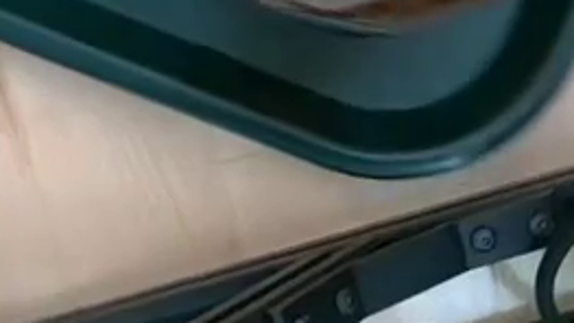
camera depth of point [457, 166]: 0.242 meters.
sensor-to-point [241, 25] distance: 0.241 meters.
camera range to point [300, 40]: 0.242 meters.
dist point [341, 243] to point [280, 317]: 0.050 meters.
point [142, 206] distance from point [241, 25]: 0.070 meters.
